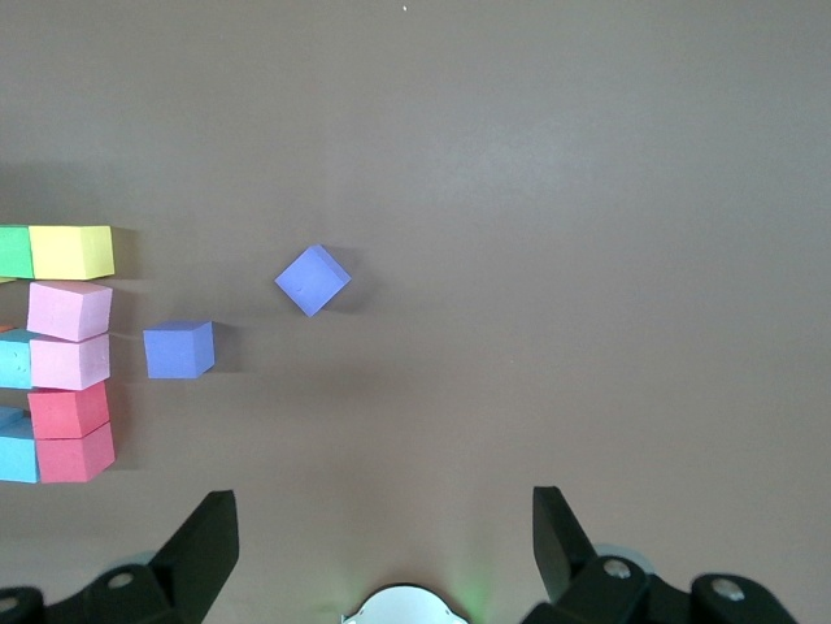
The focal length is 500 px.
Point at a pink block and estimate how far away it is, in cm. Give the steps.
Location: (70, 311)
Edge pixels: (67, 339), (71, 281)
Span in the image = √((71 - 67)² + (339 - 281)²) = 58 px
Physical span ≈ 7.2 cm
Depth = focal length · physical span / span in the image = 500 · 7.2 / 58 = 62.1 cm
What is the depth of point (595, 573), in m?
0.104
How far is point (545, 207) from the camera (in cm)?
63.0
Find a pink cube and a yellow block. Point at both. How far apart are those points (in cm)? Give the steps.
Pink cube: pixel (75, 460), depth ≈ 63.7 cm
Yellow block: pixel (68, 252), depth ≈ 58.5 cm
Gap across the image ≈ 26.1 cm
Depth gap = 63.7 - 58.5 = 5.2 cm
Straight-line distance = √(gap across the image² + depth gap²) = √(26.1² + 5.2²) = 26.6 cm
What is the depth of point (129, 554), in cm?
72.8
